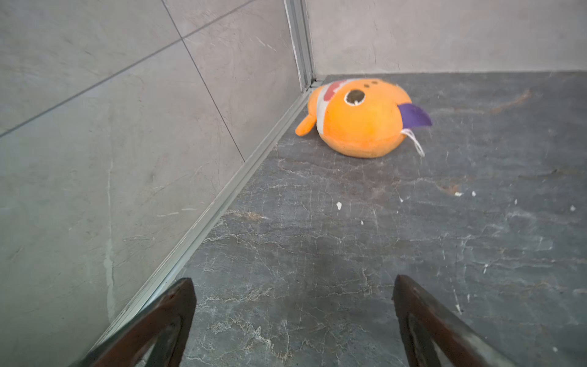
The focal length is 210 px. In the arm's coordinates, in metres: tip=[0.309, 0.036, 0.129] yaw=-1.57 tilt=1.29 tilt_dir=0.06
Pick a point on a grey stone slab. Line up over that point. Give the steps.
Grey stone slab: at (294, 266)
Going straight down, the gripper lands at: (320, 344)
Gap right in the picture ≈ -0.021 m
Gap up in the picture ≈ 0.062 m
Picture right, in the arm's axes = (cos(yaw), sin(yaw)) = (cos(-1.57), sin(-1.57)) = (0.001, -1.000)
Picture up, in the arm's axes = (-sin(yaw), cos(yaw)) = (1.000, 0.001)
Move = gap right × picture right + gap up × picture up = -0.021 × (0.001, -1.000) + 0.062 × (1.000, 0.001) = (0.062, 0.021) m
Goal = tip + move = (0.309, 0.036) + (0.062, 0.021) = (0.371, 0.057) m
Length of the move = √(0.062² + 0.021²) = 0.065 m
Lined up already (within 0.02 m)? 0.065 ≥ 0.02, so no
